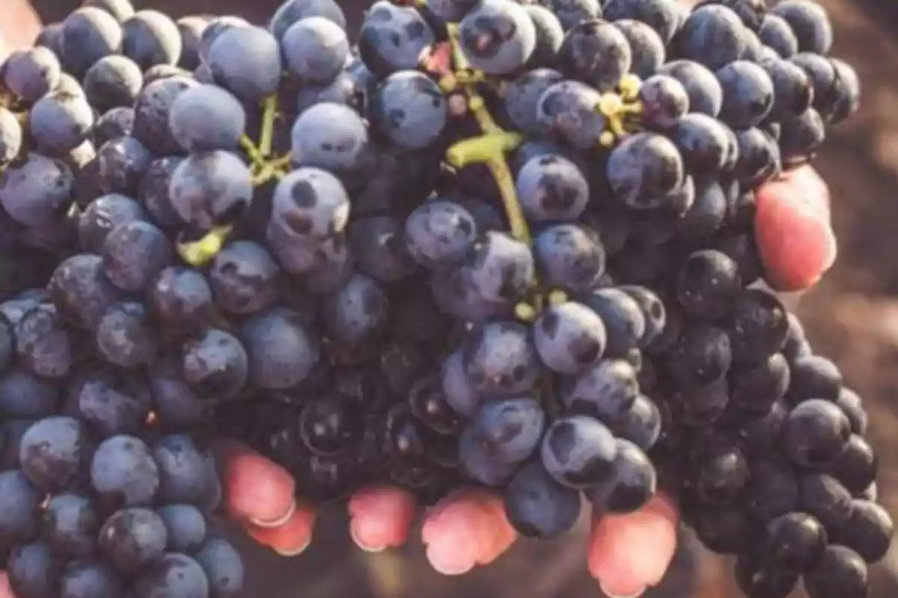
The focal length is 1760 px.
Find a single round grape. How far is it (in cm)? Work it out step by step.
Location: (210, 188)
Edge pixels: (171, 206), (248, 170)
Size in pixels = √((248 - 171)² + (206 - 170)²) = 85 px
Actual size ≈ 1.5 cm
Distance from the camera = focal length × actual size / size in pixels = 1760 × 1.5 / 85 = 31.1 cm
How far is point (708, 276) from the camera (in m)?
0.34
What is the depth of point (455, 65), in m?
0.32
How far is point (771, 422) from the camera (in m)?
0.37
